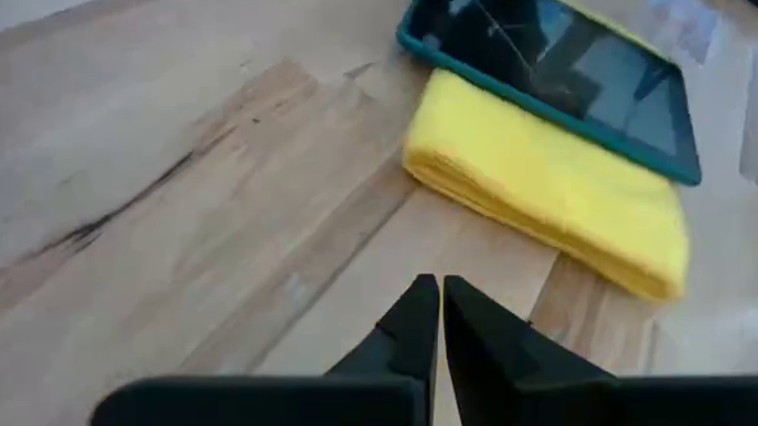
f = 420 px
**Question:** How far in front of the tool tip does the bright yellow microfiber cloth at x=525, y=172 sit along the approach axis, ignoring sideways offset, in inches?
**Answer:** 4 in

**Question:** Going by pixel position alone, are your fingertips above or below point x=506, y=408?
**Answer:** Above

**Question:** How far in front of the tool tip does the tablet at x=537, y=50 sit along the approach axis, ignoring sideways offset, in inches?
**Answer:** 6 in

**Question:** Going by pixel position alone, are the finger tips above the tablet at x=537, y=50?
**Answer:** Nope

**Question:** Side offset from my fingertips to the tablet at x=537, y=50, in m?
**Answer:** 0.06 m right

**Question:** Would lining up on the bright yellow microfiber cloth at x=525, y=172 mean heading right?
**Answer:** Yep

